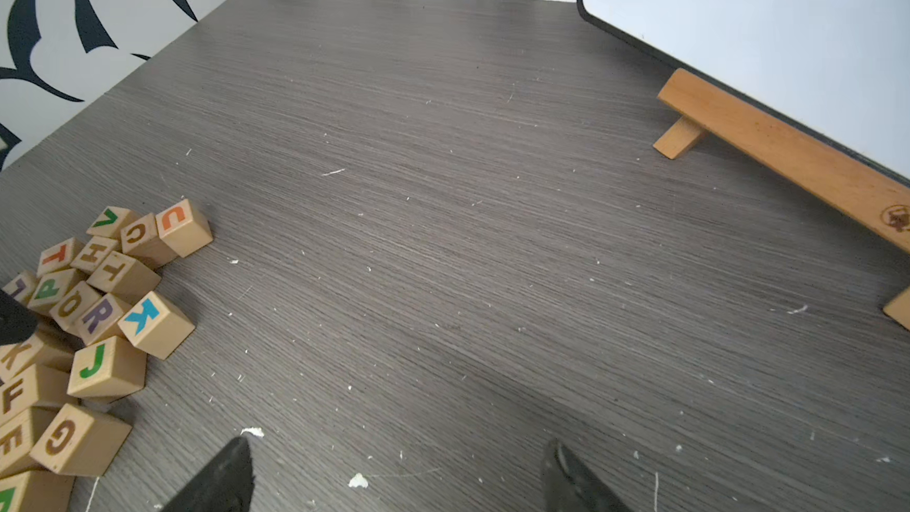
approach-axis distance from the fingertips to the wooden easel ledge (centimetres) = 14.8
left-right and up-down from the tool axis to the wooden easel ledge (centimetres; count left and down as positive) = (-21.3, -4.7)
